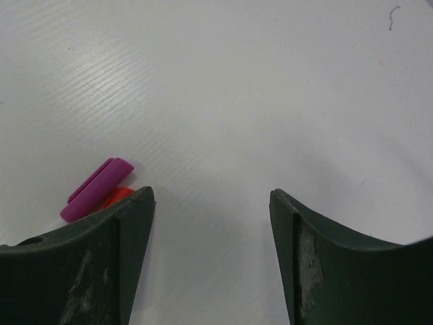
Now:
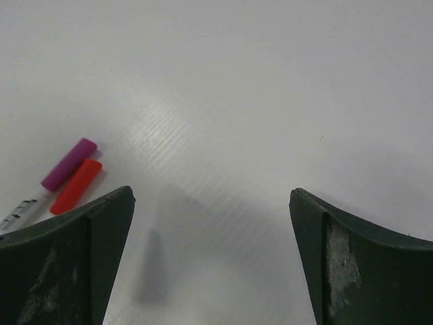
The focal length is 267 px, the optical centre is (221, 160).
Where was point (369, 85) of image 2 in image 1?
[405, 131]
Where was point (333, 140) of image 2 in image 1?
[373, 186]
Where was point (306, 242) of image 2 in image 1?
on the gripper
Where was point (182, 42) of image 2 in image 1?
[234, 40]
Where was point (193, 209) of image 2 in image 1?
[243, 253]
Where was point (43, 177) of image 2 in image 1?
[57, 199]
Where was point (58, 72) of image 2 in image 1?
[72, 46]
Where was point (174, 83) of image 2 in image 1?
[224, 93]
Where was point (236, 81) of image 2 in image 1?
[290, 104]
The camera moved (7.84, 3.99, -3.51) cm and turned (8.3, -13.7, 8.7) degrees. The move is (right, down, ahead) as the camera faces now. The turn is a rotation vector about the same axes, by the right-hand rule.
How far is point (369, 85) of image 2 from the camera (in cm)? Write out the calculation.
Same point in image 1: (405, 131)
Lens distortion: small
Without the rotation = (405, 131) rotated by (-8.3, 13.7, -8.7) degrees = (510, 129)
Shift in x = 510 − 369 = 141 px
Pixels from centre = 510 − 221 = 289 px
Depth = (focal length × move right − pixels from centre × move ahead) / shift = (267 × 7.84 − 289 × (-3.51)) / 141 = (2093.28 − (-1014.39)) / 141 = 3107.67 / 141 = 22.0 cm
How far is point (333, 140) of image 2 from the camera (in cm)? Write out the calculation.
Same point in image 1: (373, 186)
Lens distortion: small
Without the rotation = (373, 186) rotated by (-8.3, 13.7, -8.7) degrees = (484, 201)
Shift in x = 484 − 333 = 151 px
Pixels from centre = 484 − 221 = 263 px
Depth = (focal length × move right − pixels from centre × move ahead) / shift = (267 × 7.84 − 263 × (-3.51)) / 151 = (2093.28 − (-923.13)) / 151 = 3016.41 / 151 = 20.0 cm
